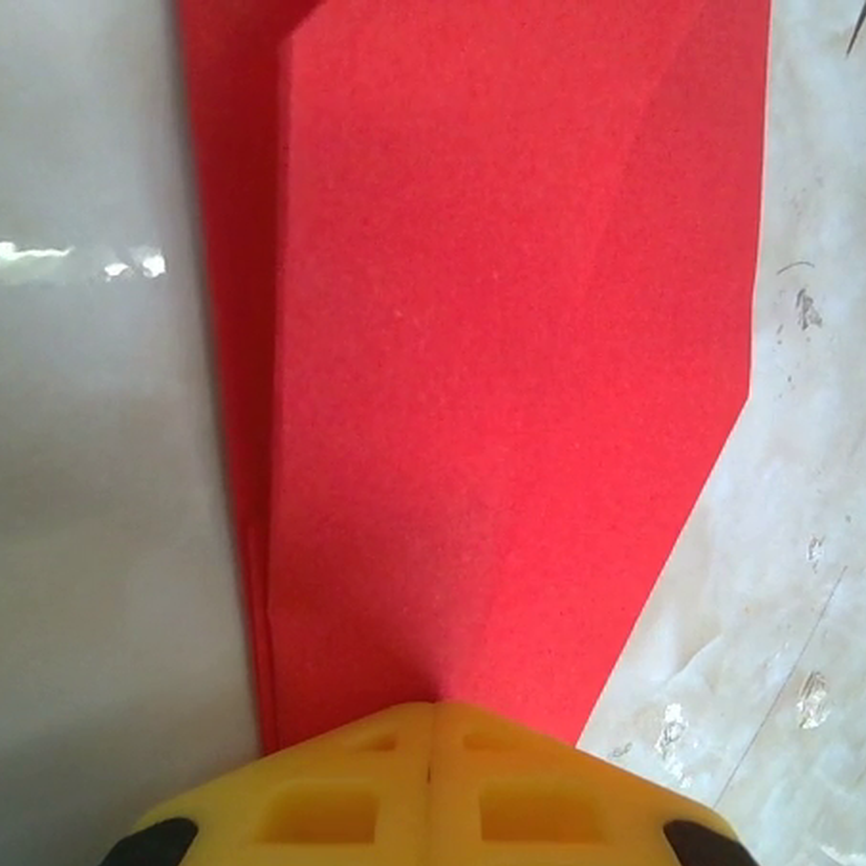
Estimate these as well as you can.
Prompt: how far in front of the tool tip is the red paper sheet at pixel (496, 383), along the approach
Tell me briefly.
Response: Roughly 0.6 in.

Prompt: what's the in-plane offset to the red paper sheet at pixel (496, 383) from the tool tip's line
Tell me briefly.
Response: About 0.3 in to the right and 1.6 in up.

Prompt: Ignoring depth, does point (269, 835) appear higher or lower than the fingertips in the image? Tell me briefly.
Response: In the image, point (269, 835) appears lower than the fingertips.

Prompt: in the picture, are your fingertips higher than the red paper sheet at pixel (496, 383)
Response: No.

